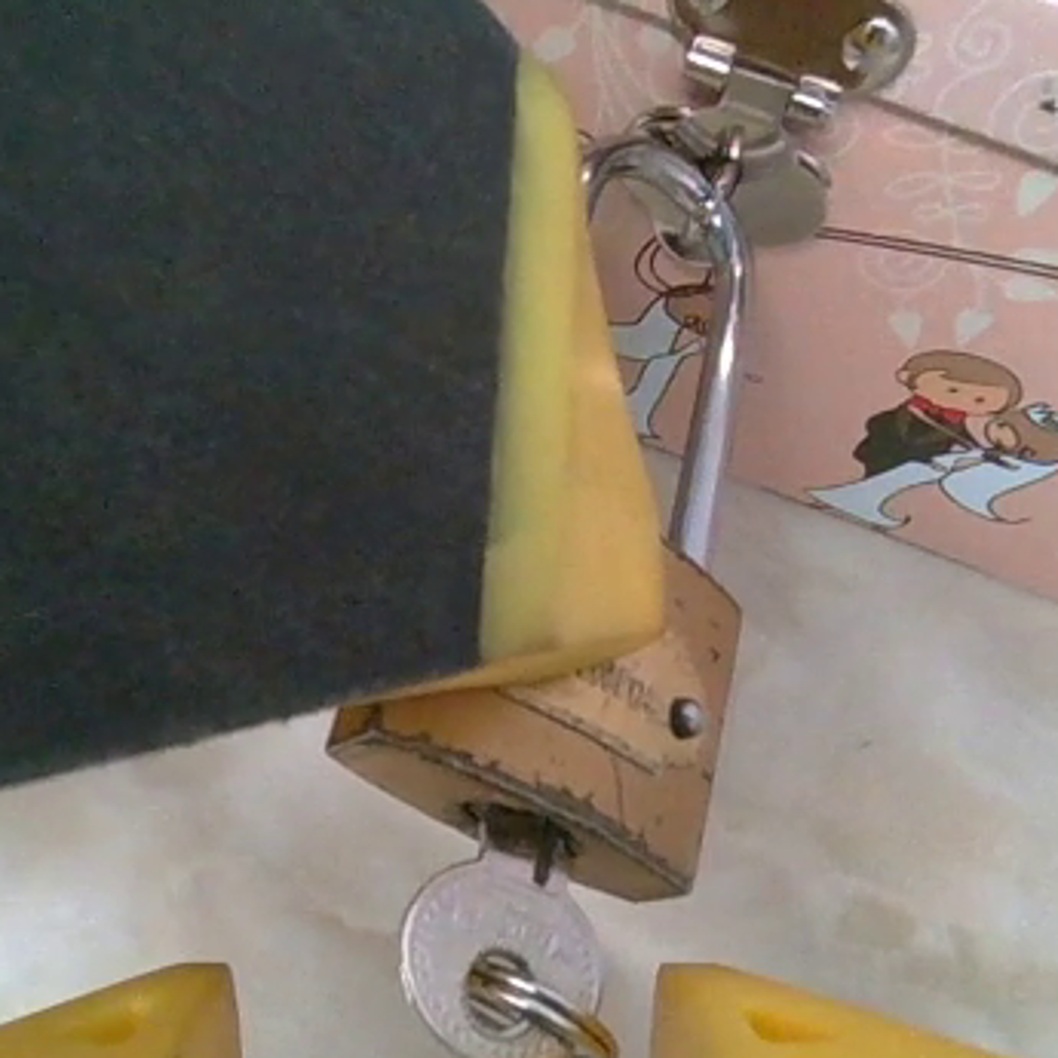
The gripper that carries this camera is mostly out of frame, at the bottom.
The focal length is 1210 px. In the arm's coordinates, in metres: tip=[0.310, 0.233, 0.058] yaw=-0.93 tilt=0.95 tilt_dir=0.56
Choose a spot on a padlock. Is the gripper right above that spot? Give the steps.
Padlock: at (562, 746)
Going straight down, the gripper lands at: (450, 1026)
Offset right in the image ≈ 0.006 m
Offset up in the image ≈ 0.016 m
Image right, in the arm's axes = (cos(yaw), sin(yaw)) = (cos(-0.93), sin(-0.93)) = (0.598, -0.802)
Image up, in the arm's axes = (-sin(yaw), cos(yaw)) = (0.802, 0.598)
Move = offset right × image right + offset up × image up = 0.006 × (0.598, -0.802) + 0.016 × (0.802, 0.598) = (0.016, 0.005) m
New position = tip + move = (0.310, 0.233) + (0.016, 0.005) = (0.326, 0.238) m
Length of the move = √(0.016² + 0.005²) = 0.017 m
Lined up (within 0.02 m)? 0.017 < 0.02, so yes
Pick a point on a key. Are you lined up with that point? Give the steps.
Key: at (501, 967)
Going straight down, the gripper lands at: (450, 1026)
Offset right in the image ≈ 0.003 m
Offset up in the image ≈ 0.003 m
Image right, in the arm's axes = (cos(yaw), sin(yaw)) = (cos(-0.93), sin(-0.93)) = (0.598, -0.802)
Image up, in the arm's axes = (-sin(yaw), cos(yaw)) = (0.802, 0.598)
Move = offset right × image right + offset up × image up = 0.003 × (0.598, -0.802) + 0.003 × (0.802, 0.598) = (0.004, -0.001) m
New position = tip + move = (0.310, 0.233) + (0.004, -0.001) = (0.314, 0.232) m
Length of the move = √(0.004² + (-0.001)²) = 0.004 m
Lined up (within 0.02 m)? 0.004 < 0.02, so yes
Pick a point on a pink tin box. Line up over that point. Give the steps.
Pink tin box: at (1056, 283)
Going straight down, the gripper lands at: (450, 1026)
Offset right in the image ≈ 0.065 m
Offset up in the image ≈ 0.075 m
Image right, in the arm's axes = (cos(yaw), sin(yaw)) = (cos(-0.93), sin(-0.93)) = (0.598, -0.802)
Image up, in the arm's axes = (-sin(yaw), cos(yaw)) = (0.802, 0.598)
Move = offset right × image right + offset up × image up = 0.065 × (0.598, -0.802) + 0.075 × (0.802, 0.598) = (0.099, -0.007) m
New position = tip + move = (0.310, 0.233) + (0.099, -0.007) = (0.409, 0.226) m
Length of the move = √(0.099² + (-0.007)²) = 0.099 m
Lined up before moving (within 0.02 m)? 0.099 ≥ 0.02, so no
